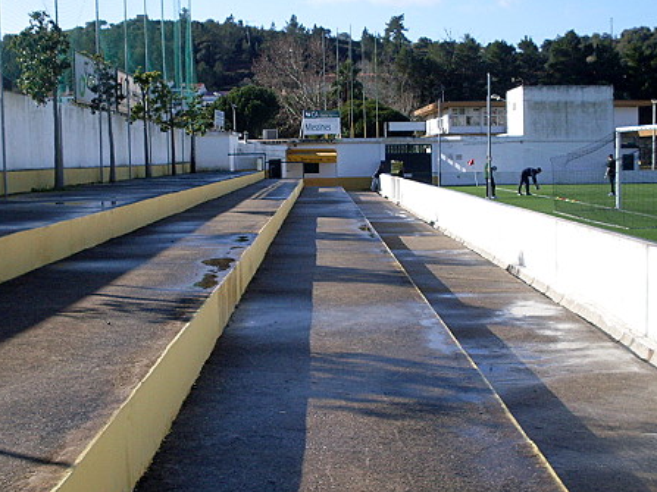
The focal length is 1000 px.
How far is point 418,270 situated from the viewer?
2057 centimetres

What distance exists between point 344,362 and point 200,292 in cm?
270

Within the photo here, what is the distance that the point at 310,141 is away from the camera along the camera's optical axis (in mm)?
78412

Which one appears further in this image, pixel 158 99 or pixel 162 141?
pixel 162 141

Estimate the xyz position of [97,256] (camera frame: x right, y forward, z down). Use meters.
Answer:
(-3.80, 16.37, 0.17)

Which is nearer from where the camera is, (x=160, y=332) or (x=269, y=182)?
(x=160, y=332)

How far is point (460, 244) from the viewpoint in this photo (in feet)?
85.7

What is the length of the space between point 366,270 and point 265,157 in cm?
6227

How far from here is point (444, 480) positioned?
628cm

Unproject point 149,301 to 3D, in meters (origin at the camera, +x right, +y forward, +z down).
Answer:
(-2.05, 11.35, 0.64)

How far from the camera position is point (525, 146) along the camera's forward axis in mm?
74691

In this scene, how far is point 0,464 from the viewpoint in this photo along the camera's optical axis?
18.0ft

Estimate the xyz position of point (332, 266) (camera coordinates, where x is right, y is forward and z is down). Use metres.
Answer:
(0.08, 17.84, 0.37)

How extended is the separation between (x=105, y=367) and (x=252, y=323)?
418 centimetres

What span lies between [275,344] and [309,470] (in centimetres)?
425

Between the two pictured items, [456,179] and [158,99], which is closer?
[158,99]

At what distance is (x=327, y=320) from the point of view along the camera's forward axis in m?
12.0

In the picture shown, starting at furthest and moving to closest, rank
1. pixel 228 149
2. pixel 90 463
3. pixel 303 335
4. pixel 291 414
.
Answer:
pixel 228 149
pixel 303 335
pixel 291 414
pixel 90 463

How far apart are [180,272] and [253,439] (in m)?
7.16

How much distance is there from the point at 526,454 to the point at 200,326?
371cm

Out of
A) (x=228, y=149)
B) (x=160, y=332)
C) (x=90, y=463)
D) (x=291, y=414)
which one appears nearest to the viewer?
(x=90, y=463)

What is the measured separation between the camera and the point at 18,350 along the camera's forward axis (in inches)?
341

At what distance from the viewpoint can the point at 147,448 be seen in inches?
256
